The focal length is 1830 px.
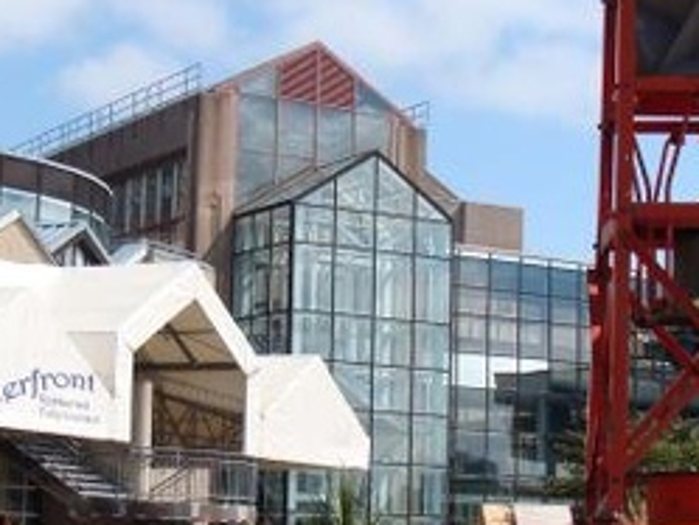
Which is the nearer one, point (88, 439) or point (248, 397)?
point (88, 439)

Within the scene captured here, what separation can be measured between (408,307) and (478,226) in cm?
1692

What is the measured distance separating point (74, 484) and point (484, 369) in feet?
119

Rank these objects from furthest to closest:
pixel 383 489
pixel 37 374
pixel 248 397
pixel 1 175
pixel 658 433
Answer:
1. pixel 383 489
2. pixel 1 175
3. pixel 248 397
4. pixel 37 374
5. pixel 658 433

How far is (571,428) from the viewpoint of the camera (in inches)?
2546

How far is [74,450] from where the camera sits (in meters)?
32.4

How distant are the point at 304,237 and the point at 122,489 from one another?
2873 centimetres

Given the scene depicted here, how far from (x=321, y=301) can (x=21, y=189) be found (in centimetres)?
1425

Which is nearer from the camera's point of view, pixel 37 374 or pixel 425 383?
pixel 37 374

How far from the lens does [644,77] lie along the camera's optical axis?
8.53 m

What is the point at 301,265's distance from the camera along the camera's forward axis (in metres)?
60.0

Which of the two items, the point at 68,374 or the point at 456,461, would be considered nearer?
the point at 68,374

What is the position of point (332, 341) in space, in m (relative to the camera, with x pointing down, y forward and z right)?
(2.56, 59.59, -0.55)

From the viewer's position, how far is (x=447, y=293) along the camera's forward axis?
62608mm

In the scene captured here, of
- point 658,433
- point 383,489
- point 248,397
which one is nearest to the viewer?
point 658,433

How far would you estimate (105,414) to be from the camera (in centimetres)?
2862

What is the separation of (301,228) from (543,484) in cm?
1279

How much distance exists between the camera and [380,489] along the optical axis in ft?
197

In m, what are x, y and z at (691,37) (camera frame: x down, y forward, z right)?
(-1.05, 8.64, 1.60)

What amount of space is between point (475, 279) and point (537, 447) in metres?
6.60

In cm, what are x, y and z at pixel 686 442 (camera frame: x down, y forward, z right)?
(456, 4661, 854)

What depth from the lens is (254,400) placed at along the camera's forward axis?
3552 centimetres

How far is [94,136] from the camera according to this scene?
7374cm
